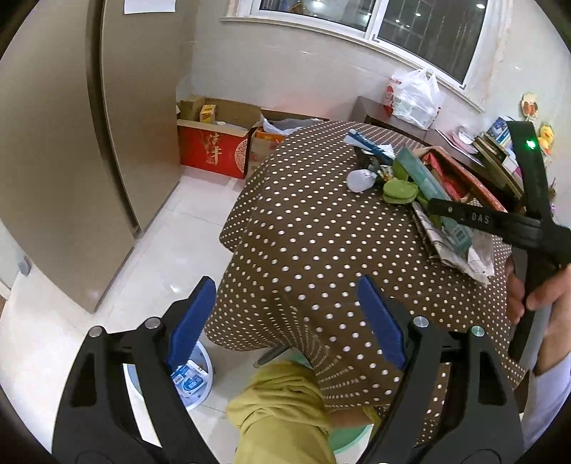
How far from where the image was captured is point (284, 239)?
0.594 feet

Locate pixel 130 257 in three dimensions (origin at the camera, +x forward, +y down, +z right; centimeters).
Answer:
(80.2, 16.3, -70.4)

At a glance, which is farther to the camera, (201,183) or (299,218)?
(201,183)

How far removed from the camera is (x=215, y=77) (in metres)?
1.064

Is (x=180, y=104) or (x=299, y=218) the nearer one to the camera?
(x=299, y=218)

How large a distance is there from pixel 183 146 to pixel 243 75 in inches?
21.42

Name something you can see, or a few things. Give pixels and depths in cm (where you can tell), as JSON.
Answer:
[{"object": "white plastic bag", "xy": [414, 96], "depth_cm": 77.9}, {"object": "white bin", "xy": [205, 364]}, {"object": "tall beige cabinet", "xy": [71, 143]}]

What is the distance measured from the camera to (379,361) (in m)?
0.123

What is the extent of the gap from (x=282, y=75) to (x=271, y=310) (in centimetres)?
121.0

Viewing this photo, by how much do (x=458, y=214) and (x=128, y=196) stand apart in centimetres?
96.7

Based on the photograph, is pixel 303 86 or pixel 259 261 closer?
pixel 259 261

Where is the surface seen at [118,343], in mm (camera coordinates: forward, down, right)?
(57, 48, -66)

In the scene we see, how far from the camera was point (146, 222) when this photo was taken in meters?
0.889

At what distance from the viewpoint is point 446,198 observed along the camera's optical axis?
199mm

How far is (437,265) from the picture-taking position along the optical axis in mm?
194

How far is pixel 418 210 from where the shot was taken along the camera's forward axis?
22.4 centimetres

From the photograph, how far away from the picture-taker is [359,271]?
0.173 meters

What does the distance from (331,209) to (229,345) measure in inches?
8.99
